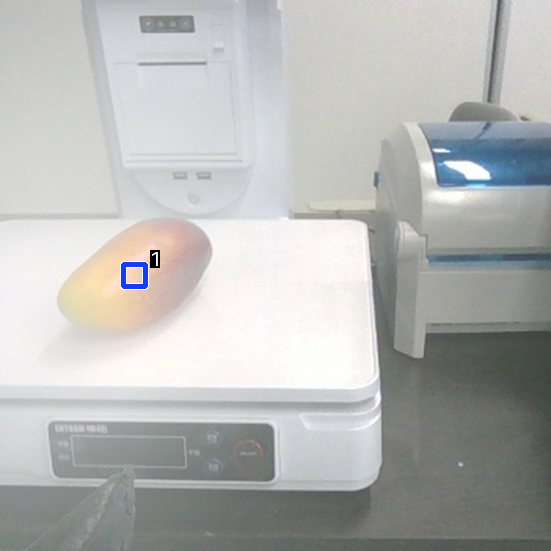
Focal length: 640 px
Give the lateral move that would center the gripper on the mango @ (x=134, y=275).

13.1 cm to the left.

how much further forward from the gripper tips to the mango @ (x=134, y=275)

28.1 cm.

